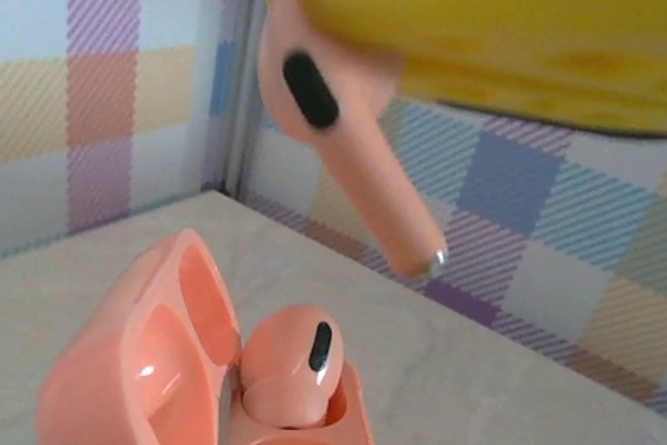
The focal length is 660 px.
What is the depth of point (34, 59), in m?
0.574
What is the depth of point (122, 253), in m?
0.653
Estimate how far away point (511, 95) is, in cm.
8.1
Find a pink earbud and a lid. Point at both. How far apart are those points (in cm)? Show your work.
Pink earbud: at (292, 354), depth ≈ 9.1 cm
Lid: at (128, 412), depth ≈ 5.4 cm
Difference across the image ≈ 1.4 cm
Depth difference = 9.1 - 5.4 = 3.7 cm
Total distance = √(difference across the image² + depth difference²) = √(1.4² + 3.7²) = 4.0 cm
